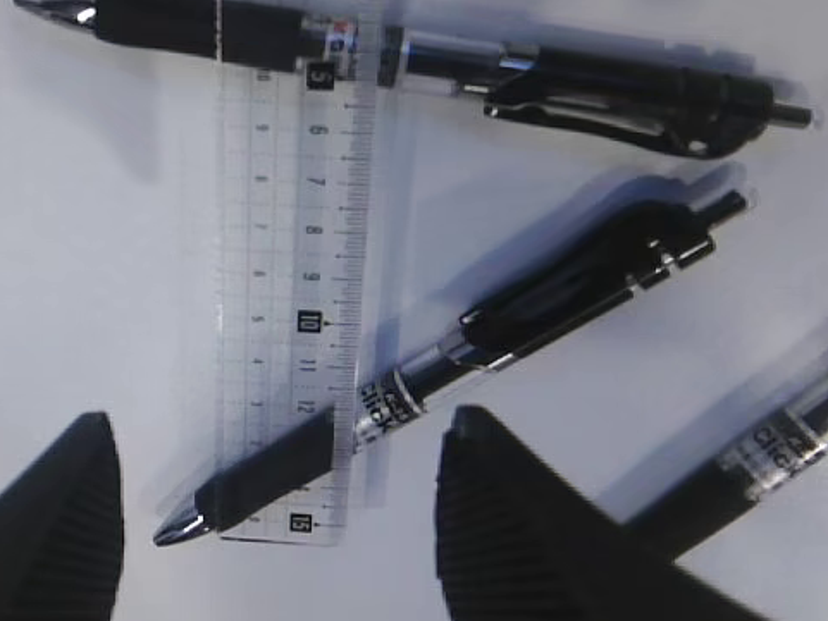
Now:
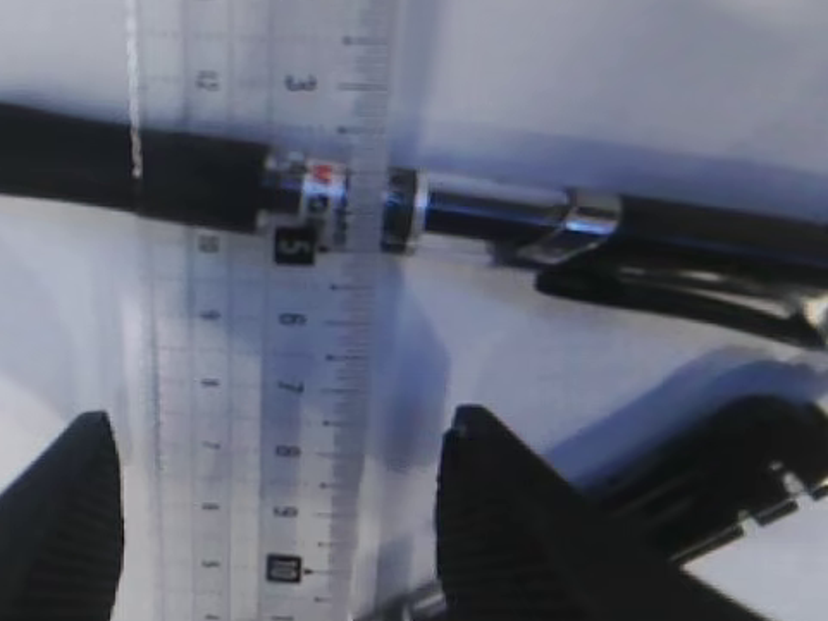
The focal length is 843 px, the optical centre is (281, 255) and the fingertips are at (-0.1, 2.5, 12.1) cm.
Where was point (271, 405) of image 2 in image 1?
[303, 195]
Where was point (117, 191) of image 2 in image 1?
[204, 45]
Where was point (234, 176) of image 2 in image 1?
[282, 30]
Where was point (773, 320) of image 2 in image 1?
[648, 136]
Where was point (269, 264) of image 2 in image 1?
[303, 90]
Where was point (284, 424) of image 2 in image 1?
[312, 209]
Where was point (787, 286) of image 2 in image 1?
[657, 112]
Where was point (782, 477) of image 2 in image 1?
[659, 252]
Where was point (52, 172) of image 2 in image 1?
[162, 26]
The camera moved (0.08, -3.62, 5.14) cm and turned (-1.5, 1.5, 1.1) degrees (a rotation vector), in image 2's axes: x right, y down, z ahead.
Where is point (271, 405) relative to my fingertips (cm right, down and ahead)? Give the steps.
In image 1: (303, 195)
Lens distortion: small
Without the rotation = (303, 195) rotated by (1.5, -1.5, -1.1) degrees = (280, 173)
Shift in y = 173 - 405 = -232 px
Pixels from centre = 173 - 255 = -82 px
Depth = (focal length · move down - pixels from centre · move ahead) / shift = (843 · (-3.62) - (-82) · 5.14) / (-232) = (-3051.66 - (-421.48)) / (-232) = -2630.18 / (-232) = 11.3 cm
Right of the camera = (x - centre x) · depth / focal length = (271 - 281) · 11.3 / 843 = -0.1 cm
Down from the camera = (y - centre y) · depth / focal length = (405 - 255) · 11.3 / 843 = 2.0 cm
Offset = (right, down, depth) - fingertips = (-0.1, 2.0, 11.3) - (-0.1, 2.5, 12.1) = (0.0, -0.5, -0.8) cm
Between the fingers? yes
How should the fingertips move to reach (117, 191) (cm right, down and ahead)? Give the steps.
In image 1: (204, 45)
Lens distortion: small
Without the rotation = (204, 45) rotated by (1.5, -1.5, -1.1) degrees = (177, 23)
Shift in y = 23 - 191 = -168 px
Pixels from centre = 23 - 255 = -232 px
Depth = (focal length · move down - pixels from centre · move ahead) / shift = (843 · (-3.62) - (-232) · 5.14) / (-168) = (-3051.66 - (-1192.48)) / (-168) = -1859.18 / (-168) = 11.1 cm
Right of the camera = (x - centre x) · depth / focal length = (117 - 281) · 11.1 / 843 = -2.2 cm
Down from the camera = (y - centre y) · depth / focal length = (191 - 255) · 11.1 / 843 = -0.8 cm
Offset = (right, down, depth) - fingertips = (-2.2, -0.8, 11.1) - (-0.1, 2.5, 12.1) = (-2.1, -3.3, -1.0) cm
Between the fingers? no
